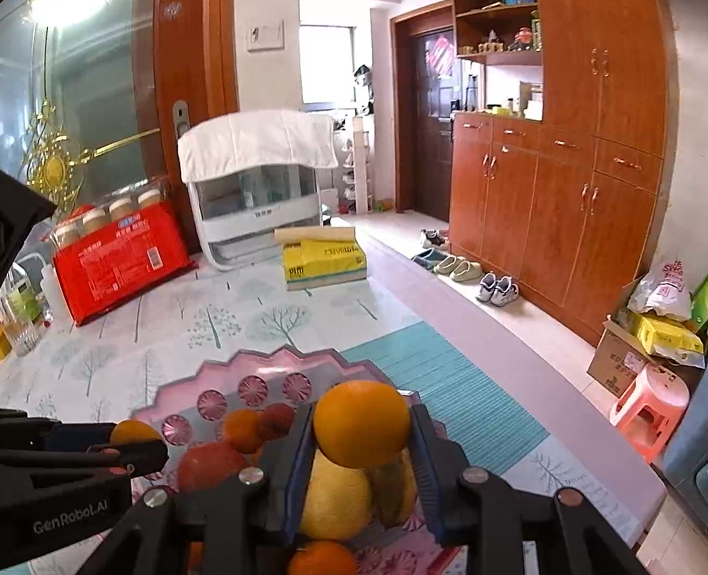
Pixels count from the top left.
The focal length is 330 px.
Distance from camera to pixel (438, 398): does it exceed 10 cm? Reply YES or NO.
YES
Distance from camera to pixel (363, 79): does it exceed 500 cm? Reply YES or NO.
NO
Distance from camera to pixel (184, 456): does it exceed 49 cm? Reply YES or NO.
NO
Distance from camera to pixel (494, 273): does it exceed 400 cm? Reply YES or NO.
NO
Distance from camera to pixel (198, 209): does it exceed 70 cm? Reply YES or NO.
NO
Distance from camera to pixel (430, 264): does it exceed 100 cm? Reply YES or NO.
YES
